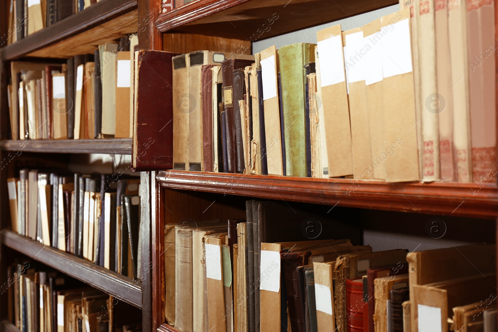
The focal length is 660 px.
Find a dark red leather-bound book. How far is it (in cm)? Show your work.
Position in the image: (153, 111)
Edges: (151, 169), (155, 50)
Size in the image = √((155 − 151)² + (169 − 50)²) = 119 px
Actual size ≈ 24.3 cm
Depth = focal length × actual size / size in the image = 660 × 24.3 / 119 = 134.8 cm
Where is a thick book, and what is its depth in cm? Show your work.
Position in the image: (295, 104)
Edges: (295, 44), (295, 175)
Size in the image = 175 − 44 = 131 px
Actual size ≈ 22.3 cm
Depth = focal length × actual size / size in the image = 660 × 22.3 / 131 = 112.4 cm
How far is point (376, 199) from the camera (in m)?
0.997
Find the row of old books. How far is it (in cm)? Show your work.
Position in the image: (81, 215)
Edges: (8, 187), (138, 238)
Size in the image = √((138 − 8)² + (238 − 187)²) = 140 px
Actual size ≈ 38.1 cm
Depth = focal length × actual size / size in the image = 660 × 38.1 / 140 = 179.6 cm
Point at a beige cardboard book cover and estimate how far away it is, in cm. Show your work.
Position in the image: (398, 99)
Edges: (395, 13), (403, 180)
Size in the image = √((403 − 395)² + (180 − 13)²) = 167 px
Actual size ≈ 23.9 cm
Depth = focal length × actual size / size in the image = 660 × 23.9 / 167 = 94.5 cm
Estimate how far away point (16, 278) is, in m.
2.163
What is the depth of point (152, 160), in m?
1.370
